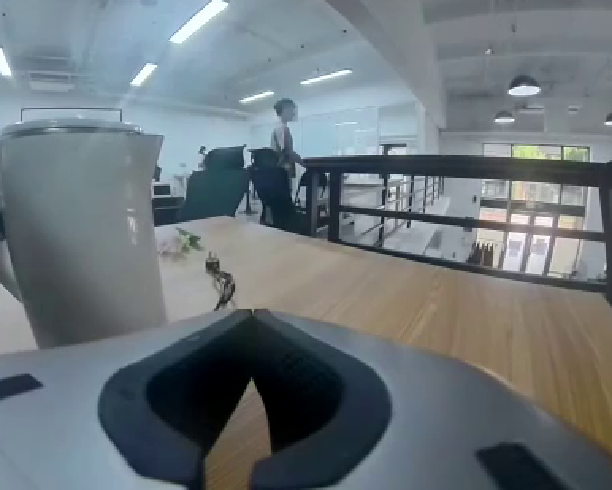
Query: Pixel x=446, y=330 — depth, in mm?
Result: Looks like 359 mm.
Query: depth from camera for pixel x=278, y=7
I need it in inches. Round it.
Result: Pixel x=278, y=7 sits about 108 in away.
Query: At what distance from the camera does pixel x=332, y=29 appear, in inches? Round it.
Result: Roughly 139 in from the viewpoint.
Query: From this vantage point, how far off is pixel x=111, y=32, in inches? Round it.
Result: I'd estimate 91 in.
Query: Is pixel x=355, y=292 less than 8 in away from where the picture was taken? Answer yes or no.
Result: No
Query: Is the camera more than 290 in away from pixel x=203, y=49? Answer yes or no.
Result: No
